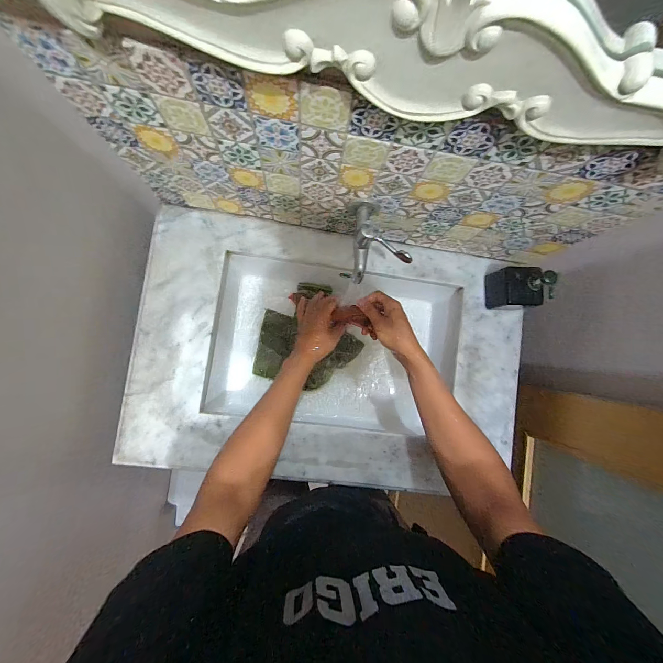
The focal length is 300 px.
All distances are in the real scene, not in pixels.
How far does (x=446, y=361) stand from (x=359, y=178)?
0.387 meters

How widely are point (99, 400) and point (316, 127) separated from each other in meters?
0.586

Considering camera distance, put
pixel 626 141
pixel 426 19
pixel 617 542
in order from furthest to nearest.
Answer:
1. pixel 617 542
2. pixel 626 141
3. pixel 426 19

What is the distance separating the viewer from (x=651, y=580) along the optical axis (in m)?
0.445

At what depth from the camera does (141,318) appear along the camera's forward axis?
0.522 meters

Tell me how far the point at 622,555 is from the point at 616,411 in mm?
222

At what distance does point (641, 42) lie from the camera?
0.662 feet

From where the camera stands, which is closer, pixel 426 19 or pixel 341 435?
pixel 426 19

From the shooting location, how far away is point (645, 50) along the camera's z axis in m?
0.202

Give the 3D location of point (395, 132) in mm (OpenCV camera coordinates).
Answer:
(64, -199, 302)

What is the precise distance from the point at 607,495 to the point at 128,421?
810 millimetres

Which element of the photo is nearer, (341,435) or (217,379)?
(341,435)

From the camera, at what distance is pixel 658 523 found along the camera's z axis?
435 millimetres

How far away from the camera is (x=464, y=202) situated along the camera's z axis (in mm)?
411

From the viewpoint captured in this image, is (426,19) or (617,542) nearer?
(426,19)

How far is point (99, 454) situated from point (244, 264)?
45.2 centimetres

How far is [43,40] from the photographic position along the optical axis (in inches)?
9.96

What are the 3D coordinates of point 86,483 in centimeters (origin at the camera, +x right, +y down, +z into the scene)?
(-43.1, 26.8, 53.3)

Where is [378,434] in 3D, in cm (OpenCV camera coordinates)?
(8.7, 18.8, 55.3)

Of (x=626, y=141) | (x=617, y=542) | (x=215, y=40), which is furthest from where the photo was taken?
(x=617, y=542)

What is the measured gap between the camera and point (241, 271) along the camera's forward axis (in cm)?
65.6

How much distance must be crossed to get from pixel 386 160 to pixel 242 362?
47.9 cm

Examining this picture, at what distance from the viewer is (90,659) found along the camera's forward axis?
0.239 metres
